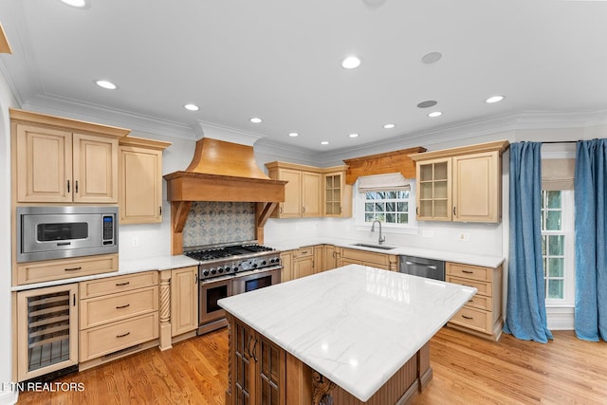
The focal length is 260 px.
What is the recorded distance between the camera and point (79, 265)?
7.93 feet

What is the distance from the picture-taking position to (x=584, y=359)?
2580 mm

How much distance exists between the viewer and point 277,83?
92.1 inches

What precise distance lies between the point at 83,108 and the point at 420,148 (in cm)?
420

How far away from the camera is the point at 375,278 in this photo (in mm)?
2268

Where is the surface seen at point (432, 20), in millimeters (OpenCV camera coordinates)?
(751, -1056, 1527)

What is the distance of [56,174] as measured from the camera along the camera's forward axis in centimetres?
232

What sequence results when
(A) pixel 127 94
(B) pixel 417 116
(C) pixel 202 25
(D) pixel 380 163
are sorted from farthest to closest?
1. (D) pixel 380 163
2. (B) pixel 417 116
3. (A) pixel 127 94
4. (C) pixel 202 25

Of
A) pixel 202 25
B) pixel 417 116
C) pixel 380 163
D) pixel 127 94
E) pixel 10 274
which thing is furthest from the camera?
pixel 380 163

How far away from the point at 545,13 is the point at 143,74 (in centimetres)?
276

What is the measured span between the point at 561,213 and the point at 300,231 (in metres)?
3.74

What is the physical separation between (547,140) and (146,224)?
16.1 ft

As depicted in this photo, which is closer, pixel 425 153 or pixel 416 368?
pixel 416 368

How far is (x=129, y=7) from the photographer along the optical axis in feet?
4.69

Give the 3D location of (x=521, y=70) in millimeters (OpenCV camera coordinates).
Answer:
(1731, -1048, 2094)

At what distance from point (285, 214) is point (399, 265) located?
196cm

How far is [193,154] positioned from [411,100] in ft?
9.23

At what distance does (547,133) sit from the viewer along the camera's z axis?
3.10 meters

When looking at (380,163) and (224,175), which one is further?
(380,163)

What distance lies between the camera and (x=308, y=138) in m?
4.24

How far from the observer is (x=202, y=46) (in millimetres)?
1798

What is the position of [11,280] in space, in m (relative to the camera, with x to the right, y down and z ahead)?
(-2.33, 0.62, 2.10)

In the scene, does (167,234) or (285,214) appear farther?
(285,214)
